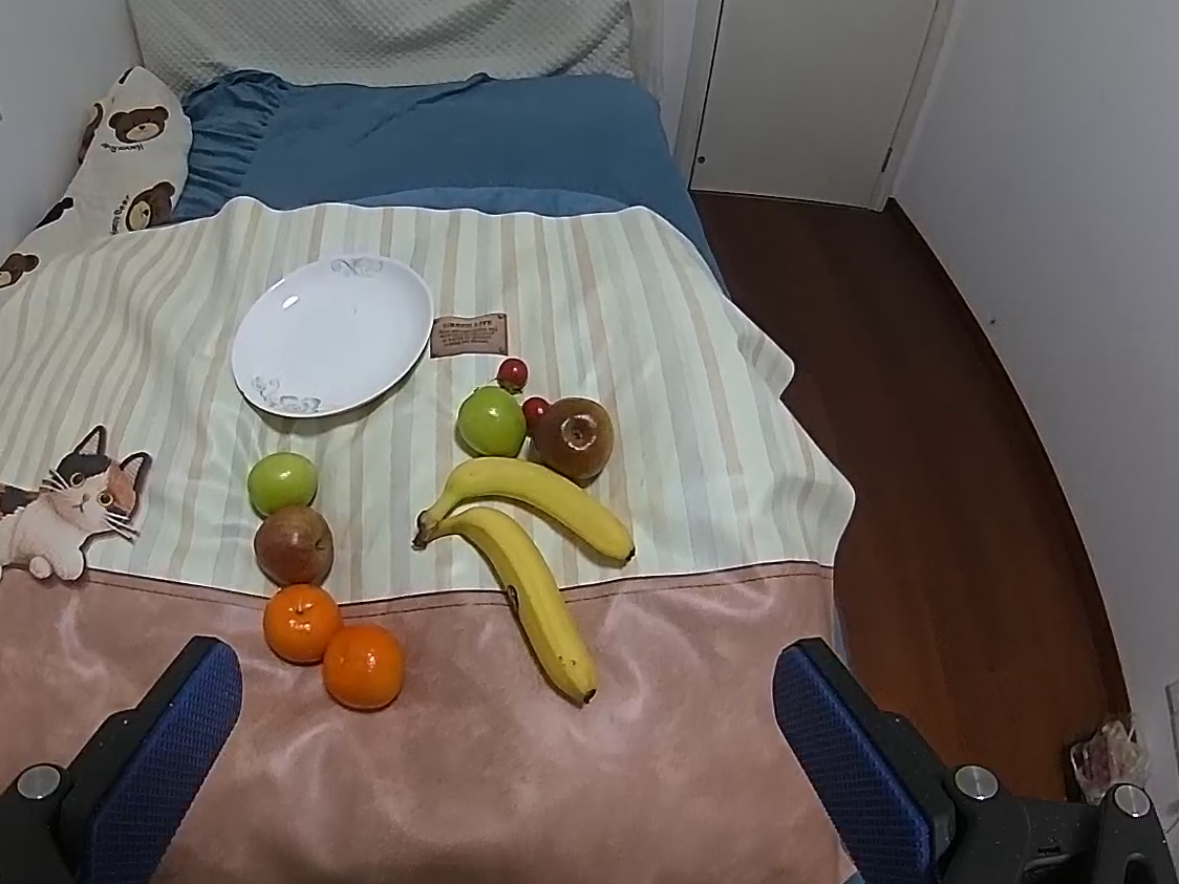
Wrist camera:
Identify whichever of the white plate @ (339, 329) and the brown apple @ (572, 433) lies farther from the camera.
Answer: Looks like the white plate.
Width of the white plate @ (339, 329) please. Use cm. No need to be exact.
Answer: About 21 centimeters, judging by the image.
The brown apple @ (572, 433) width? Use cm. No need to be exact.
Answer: Roughly 6 centimeters.
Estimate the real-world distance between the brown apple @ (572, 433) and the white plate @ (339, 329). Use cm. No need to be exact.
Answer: The distance is about 28 centimeters.
